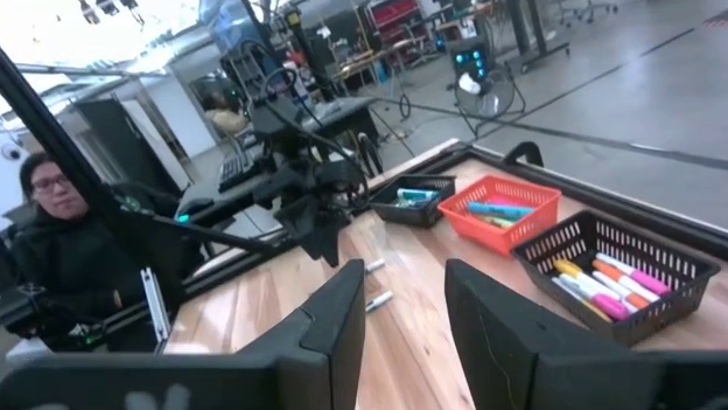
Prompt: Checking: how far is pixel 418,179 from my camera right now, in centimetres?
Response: 76

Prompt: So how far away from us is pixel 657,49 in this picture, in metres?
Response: 3.38

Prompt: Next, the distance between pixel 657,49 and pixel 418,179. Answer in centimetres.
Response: 392

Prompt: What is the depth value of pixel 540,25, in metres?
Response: 4.18

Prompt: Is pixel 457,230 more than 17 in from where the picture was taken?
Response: Yes.

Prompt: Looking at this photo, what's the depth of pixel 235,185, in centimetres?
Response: 130

